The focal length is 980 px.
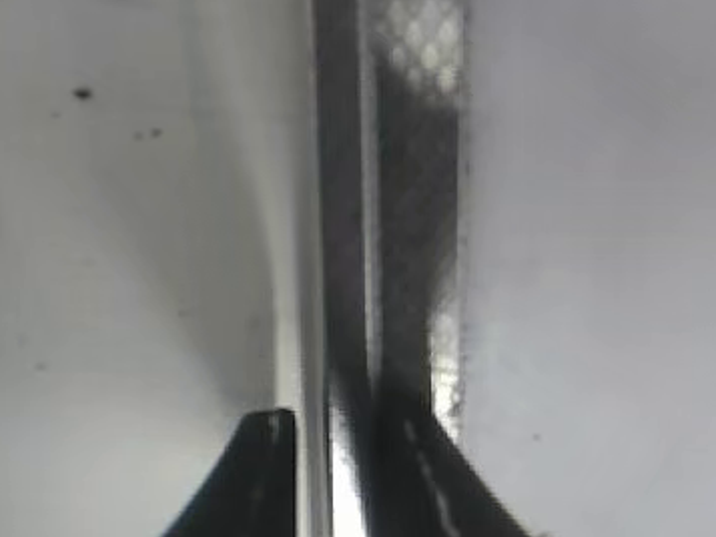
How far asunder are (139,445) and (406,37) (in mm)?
63

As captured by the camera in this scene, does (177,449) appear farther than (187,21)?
Yes

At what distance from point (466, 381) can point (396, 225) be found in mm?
24

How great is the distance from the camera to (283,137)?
0.366 ft

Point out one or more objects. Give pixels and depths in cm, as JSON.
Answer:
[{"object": "thin frame bar", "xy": [347, 177], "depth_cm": 11.2}]

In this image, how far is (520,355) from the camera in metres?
0.125

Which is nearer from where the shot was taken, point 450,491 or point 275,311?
point 450,491

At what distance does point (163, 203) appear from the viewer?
116mm

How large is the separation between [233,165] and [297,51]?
1.6 centimetres

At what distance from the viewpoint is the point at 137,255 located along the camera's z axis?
4.65 inches

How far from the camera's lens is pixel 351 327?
0.120m

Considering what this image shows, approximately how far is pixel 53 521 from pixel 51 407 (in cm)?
1.8

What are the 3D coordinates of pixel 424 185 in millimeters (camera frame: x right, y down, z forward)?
(8, -10, 114)

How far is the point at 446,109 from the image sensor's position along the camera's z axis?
11.1 cm

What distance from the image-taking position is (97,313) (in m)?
0.121

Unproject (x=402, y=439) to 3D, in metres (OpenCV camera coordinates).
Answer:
(0.005, 0.018, 0.107)

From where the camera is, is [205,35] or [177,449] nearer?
[205,35]

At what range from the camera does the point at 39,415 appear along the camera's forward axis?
0.126 meters
